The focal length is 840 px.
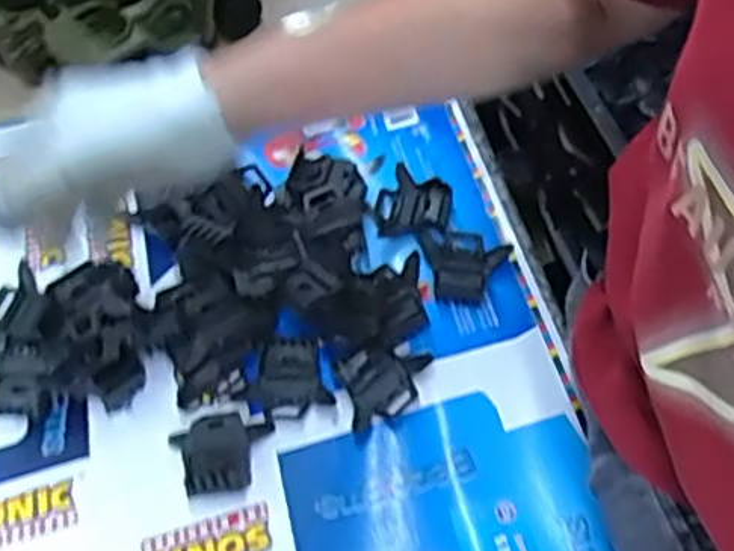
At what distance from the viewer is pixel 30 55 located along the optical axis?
0.72m

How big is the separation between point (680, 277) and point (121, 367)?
410 millimetres

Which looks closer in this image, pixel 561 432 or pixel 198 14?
pixel 561 432

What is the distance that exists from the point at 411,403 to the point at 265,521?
0.12m

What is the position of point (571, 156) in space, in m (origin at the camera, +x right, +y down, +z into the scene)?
(0.211, -0.123, 0.850)

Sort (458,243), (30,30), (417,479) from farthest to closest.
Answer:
(30,30) > (458,243) > (417,479)

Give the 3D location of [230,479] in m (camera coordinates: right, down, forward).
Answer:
(-0.083, 0.124, 0.541)

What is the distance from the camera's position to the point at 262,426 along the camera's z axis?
569 mm

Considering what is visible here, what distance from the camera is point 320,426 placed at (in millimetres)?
567

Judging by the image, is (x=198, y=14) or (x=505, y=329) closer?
(x=505, y=329)

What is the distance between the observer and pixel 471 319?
595 millimetres

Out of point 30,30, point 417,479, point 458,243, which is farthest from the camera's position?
point 30,30

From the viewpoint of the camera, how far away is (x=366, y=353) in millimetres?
573

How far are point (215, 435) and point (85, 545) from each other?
0.10 meters

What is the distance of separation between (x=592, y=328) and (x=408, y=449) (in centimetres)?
18.0

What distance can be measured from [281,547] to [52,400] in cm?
18.8

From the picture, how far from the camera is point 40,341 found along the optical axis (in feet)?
1.95

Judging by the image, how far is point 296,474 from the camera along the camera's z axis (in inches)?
21.94

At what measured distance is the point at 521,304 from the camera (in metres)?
0.60

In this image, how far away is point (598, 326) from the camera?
0.42 meters

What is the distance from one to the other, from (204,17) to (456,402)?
0.40m

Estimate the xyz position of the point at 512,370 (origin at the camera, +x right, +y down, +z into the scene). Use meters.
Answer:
(0.099, 0.063, 0.572)
